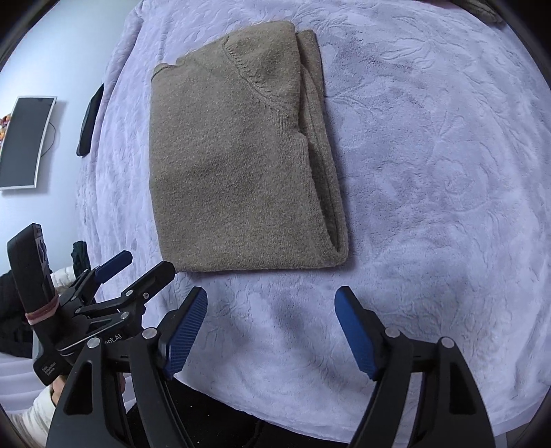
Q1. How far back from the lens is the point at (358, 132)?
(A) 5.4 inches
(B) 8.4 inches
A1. (A) 5.4 inches

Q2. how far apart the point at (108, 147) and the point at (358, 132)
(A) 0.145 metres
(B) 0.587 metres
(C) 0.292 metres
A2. (B) 0.587 metres

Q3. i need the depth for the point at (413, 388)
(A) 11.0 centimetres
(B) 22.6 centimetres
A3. (A) 11.0 centimetres

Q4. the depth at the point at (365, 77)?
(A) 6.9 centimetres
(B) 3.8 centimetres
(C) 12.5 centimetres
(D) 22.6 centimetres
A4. (C) 12.5 centimetres

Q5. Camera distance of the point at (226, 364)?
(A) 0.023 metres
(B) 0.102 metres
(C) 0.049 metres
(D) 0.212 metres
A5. (D) 0.212 metres

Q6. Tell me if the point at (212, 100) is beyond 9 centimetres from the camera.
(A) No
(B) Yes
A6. (B) Yes

